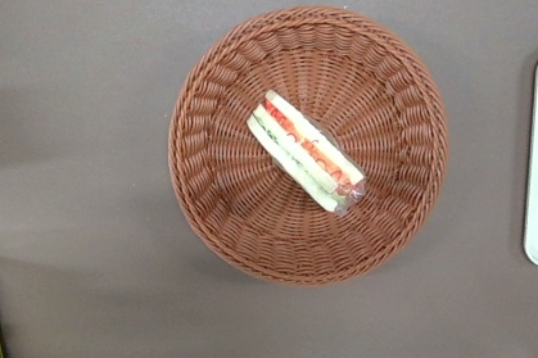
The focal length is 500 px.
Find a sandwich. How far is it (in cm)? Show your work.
Location: (304, 149)
Edge pixels: (286, 172), (323, 135)
Size in pixels = √((323 − 286)² + (172 − 135)²) = 52 px
Actual size ≈ 5.1 cm
Depth = focal length × actual size / size in pixels = 500 × 5.1 / 52 = 49.0 cm
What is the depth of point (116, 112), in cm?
55.9
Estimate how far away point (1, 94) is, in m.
0.55
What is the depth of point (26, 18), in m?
0.53
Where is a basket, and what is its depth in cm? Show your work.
Location: (213, 205)
Edge pixels: (168, 146), (447, 146)
Size in pixels = 447 − 168 = 279 px
Actual size ≈ 29.1 cm
Depth = focal length × actual size / size in pixels = 500 × 29.1 / 279 = 52.2 cm
